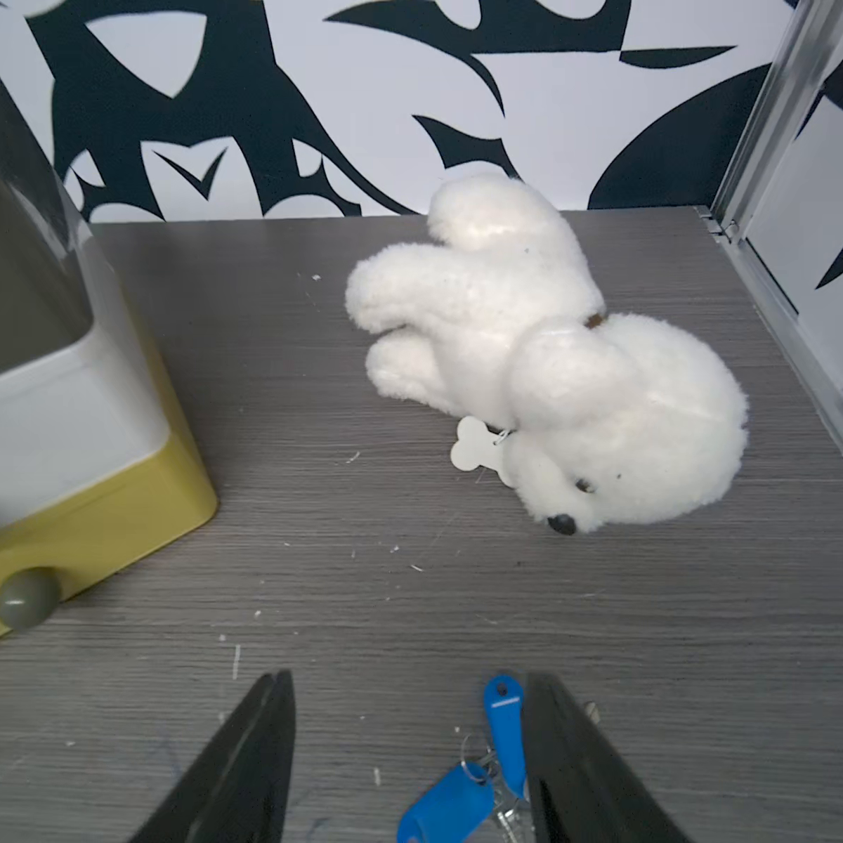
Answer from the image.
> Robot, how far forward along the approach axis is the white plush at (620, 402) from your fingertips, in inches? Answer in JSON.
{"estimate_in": 5.2}
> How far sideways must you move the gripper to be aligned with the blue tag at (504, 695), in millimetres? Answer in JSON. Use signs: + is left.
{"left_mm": -42}
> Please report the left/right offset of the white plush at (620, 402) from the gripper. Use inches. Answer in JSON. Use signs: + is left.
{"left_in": -3.5}
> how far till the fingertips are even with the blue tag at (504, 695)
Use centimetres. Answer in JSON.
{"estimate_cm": 9.2}
